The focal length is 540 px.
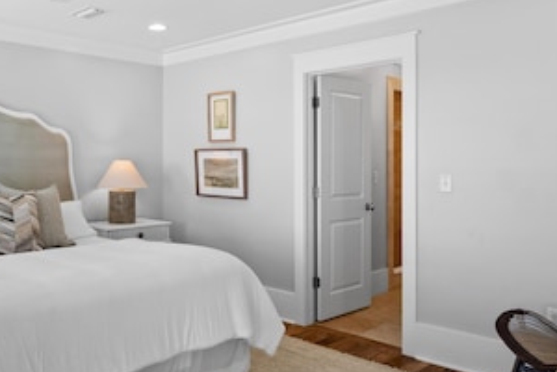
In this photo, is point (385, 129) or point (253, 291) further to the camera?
point (385, 129)

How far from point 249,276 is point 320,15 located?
7.07 ft

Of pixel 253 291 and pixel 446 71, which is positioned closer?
pixel 253 291

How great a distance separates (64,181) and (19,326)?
254 centimetres

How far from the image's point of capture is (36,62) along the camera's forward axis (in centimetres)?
428

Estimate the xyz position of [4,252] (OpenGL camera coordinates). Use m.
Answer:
(-1.73, -0.42, -3.16)

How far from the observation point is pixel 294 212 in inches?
181

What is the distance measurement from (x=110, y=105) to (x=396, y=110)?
10.7 feet

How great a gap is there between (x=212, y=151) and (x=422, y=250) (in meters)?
2.03

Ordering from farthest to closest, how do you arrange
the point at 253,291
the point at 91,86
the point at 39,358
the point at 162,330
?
the point at 91,86, the point at 253,291, the point at 162,330, the point at 39,358

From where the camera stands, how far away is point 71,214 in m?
4.00

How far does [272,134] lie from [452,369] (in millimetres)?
2132

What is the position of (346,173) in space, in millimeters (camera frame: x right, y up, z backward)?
(535, 112, -4931)

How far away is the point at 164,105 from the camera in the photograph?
17.8 feet

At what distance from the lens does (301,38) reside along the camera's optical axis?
4457mm

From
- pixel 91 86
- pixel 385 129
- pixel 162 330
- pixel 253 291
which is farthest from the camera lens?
pixel 385 129

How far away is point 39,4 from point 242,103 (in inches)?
76.6

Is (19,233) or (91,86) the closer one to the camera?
(19,233)

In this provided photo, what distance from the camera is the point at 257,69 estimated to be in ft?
15.5

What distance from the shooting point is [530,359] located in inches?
114

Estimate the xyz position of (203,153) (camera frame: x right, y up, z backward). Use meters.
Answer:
(-0.73, 0.31, -5.12)

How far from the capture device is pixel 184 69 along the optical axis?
206 inches

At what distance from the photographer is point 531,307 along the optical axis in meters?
3.62
